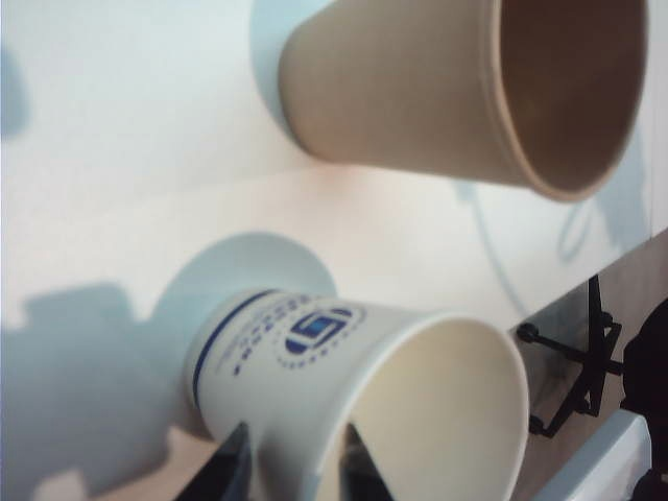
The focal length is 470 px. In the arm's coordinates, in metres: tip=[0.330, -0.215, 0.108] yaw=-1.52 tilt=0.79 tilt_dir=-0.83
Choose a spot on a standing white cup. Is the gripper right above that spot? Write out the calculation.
Standing white cup: pixel (355, 387)
Going straight down, the gripper lands at: (296, 441)
Offset right in the picture ≈ 0.008 m
Offset up in the picture ≈ 0.011 m
Picture right, in the arm's axes = (cos(yaw), sin(yaw)) = (cos(-1.52), sin(-1.52)) = (0.051, -0.999)
Picture up, in the arm's axes = (-sin(yaw), cos(yaw)) = (0.999, 0.051)
Move = offset right × picture right + offset up × picture up = 0.008 × (0.051, -0.999) + 0.011 × (0.999, 0.051) = (0.011, -0.007) m
New position = tip + move = (0.330, -0.215) + (0.011, -0.007) = (0.341, -0.222) m
Distance to move = √(0.011² + (-0.007)²) = 0.013 m
Lined up (within 0.02 m)? 0.013 < 0.02, so yes
